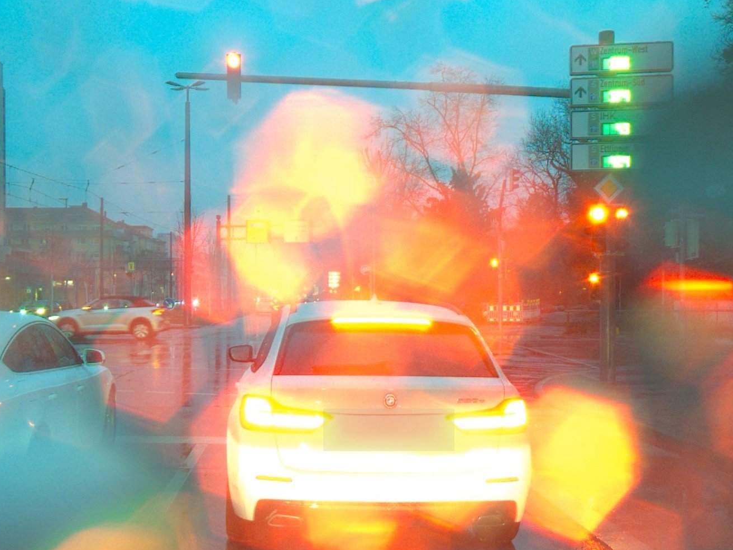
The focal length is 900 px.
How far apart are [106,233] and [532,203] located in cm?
3496

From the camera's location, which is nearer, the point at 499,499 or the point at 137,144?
the point at 499,499

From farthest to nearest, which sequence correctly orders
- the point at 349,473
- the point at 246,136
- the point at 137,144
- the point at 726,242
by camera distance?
the point at 246,136
the point at 137,144
the point at 726,242
the point at 349,473

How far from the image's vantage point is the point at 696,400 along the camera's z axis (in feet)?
43.9

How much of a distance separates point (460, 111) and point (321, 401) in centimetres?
1278

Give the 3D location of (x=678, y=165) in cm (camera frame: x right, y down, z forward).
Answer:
(555, -186, 1640)

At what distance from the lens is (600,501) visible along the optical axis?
15.6 feet

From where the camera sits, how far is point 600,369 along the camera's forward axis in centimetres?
490

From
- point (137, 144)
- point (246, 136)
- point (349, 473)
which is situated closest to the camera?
point (349, 473)

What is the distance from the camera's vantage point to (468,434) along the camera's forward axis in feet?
16.1

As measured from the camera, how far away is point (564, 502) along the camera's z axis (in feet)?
15.5

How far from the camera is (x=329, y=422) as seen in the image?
4.84 m

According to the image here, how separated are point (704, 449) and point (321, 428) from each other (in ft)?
19.7

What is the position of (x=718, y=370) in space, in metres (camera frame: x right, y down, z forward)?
(6.23, 1.62, 16.26)

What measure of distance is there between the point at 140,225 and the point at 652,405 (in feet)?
128

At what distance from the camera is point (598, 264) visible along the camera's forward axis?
246 feet

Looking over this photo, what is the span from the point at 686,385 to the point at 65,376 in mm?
12103

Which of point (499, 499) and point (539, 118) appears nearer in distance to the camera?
point (499, 499)

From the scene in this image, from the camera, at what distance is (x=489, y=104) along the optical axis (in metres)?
16.9

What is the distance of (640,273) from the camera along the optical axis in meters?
79.6

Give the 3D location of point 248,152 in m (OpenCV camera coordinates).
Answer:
(-8.98, -8.91, 68.41)

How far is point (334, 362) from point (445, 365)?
23.8 inches
